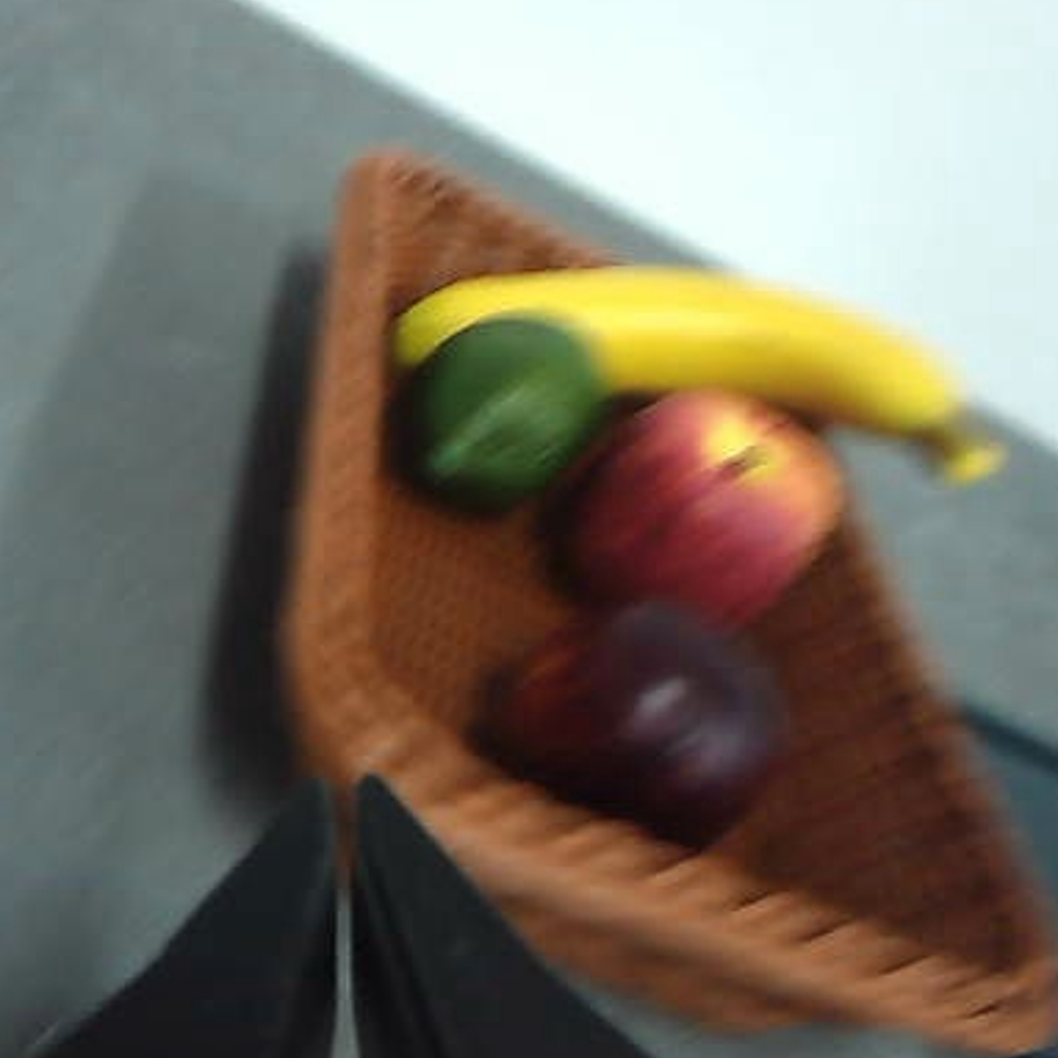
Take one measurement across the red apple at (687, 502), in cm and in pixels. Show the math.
Actual size ≈ 6.8 cm
Endpoints: (591, 484), (827, 529)
Size in the image = √((827 - 591)² + (529 - 484)²) = 240 px
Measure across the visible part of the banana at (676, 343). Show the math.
Actual size ≈ 17.4 cm
Endpoints: (435, 292), (961, 403)
Size in the image = √((961 - 435)² + (403 - 292)²) = 538 px
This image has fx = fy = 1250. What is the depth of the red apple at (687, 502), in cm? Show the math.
Distance = focal length · actual size / size in the image = 1250 · 6.8 / 240 = 35.4 cm
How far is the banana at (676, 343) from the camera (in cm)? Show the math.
Distance = focal length · actual size / size in the image = 1250 · 17.4 / 538 = 40.4 cm
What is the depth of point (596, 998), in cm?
29.5
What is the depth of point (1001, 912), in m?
0.292
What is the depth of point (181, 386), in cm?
38.9
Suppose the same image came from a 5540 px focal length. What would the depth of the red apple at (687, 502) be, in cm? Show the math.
Distance = focal length · actual size / size in the image = 5540 · 6.8 / 240 = 157.0 cm
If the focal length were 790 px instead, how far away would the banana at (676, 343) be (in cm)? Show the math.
Distance = focal length · actual size / size in the image = 790 · 17.4 / 538 = 25.6 cm
